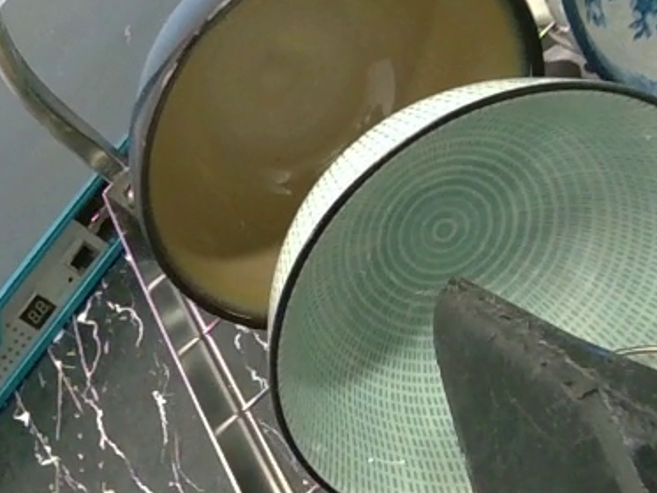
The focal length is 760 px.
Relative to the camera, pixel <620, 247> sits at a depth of 196 millimetres.
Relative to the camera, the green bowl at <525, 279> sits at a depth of 199 millimetres.
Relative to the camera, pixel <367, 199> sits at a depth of 166 millimetres.
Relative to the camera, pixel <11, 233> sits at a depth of 388 millimetres.
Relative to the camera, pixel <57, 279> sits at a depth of 383 millimetres.
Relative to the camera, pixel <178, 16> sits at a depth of 187 millimetres.
